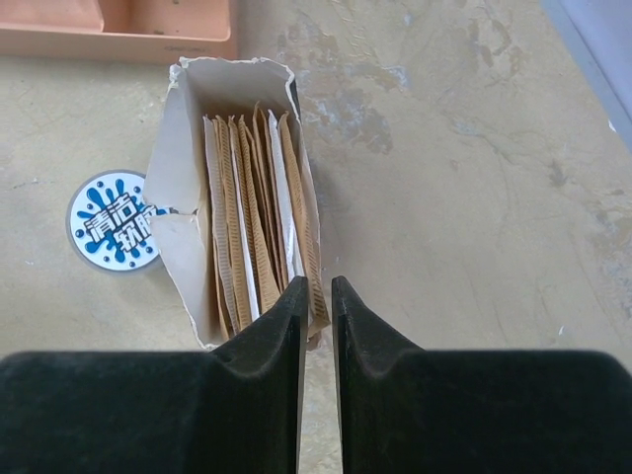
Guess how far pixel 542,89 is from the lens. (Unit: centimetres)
33 cm
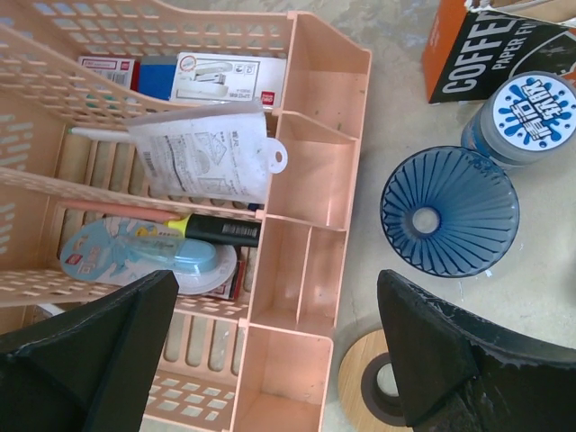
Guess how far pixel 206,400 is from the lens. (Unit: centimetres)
29 cm
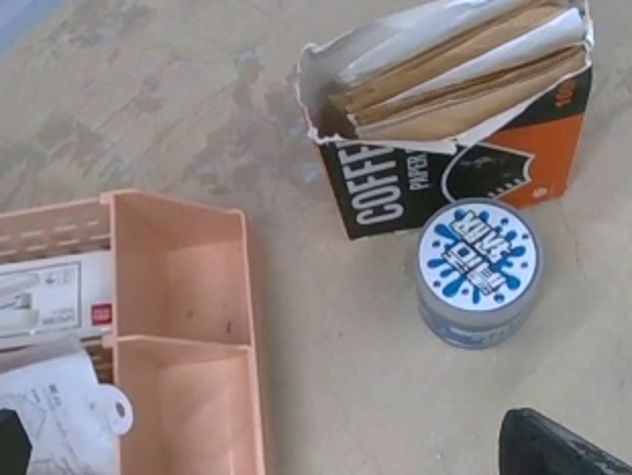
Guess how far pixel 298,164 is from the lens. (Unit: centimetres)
52 cm
